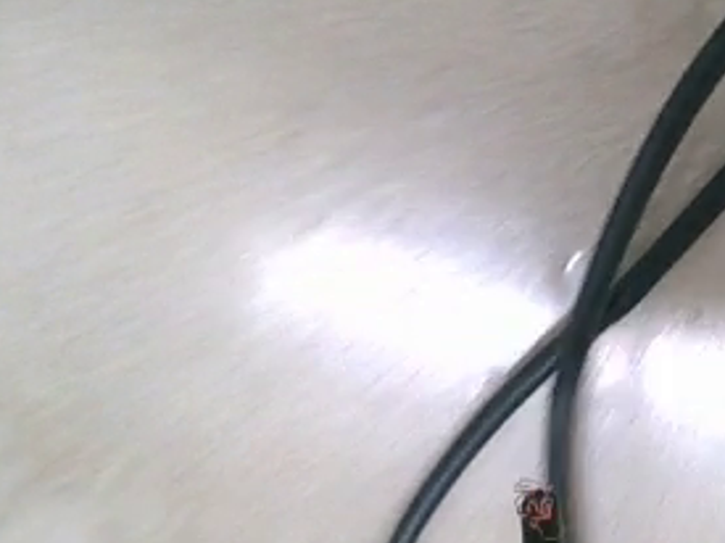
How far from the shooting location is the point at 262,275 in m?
0.131

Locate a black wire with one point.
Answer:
(554, 444)

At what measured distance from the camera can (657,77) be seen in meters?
0.103

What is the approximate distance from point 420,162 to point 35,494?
83 millimetres

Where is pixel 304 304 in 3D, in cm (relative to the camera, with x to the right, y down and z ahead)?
(-0.7, 0.4, 13.1)

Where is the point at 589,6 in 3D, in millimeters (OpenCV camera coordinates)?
(23, -27, 103)

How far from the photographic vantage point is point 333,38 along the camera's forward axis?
115mm

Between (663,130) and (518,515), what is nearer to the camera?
(663,130)

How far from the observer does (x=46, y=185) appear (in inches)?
5.40

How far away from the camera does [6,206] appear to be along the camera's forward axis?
0.141 m

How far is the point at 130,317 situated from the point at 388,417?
3.6 centimetres

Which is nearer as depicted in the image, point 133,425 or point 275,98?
point 275,98

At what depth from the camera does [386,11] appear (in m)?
0.112

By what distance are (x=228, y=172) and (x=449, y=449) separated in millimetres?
44

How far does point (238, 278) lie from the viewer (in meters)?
0.133

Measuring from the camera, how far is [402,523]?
0.456ft

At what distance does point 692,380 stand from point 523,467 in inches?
1.00

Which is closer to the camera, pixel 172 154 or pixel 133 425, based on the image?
pixel 172 154
